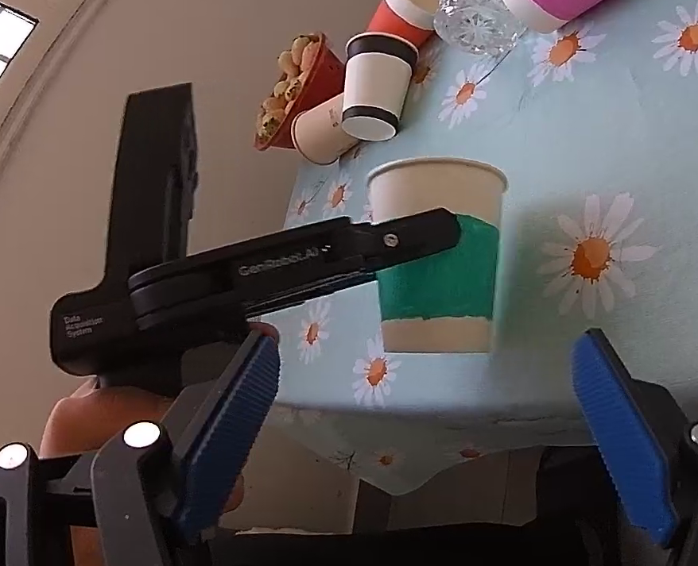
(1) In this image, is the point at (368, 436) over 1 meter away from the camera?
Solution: no
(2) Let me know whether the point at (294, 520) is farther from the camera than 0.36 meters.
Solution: yes
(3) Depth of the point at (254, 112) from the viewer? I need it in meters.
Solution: 0.975 meters
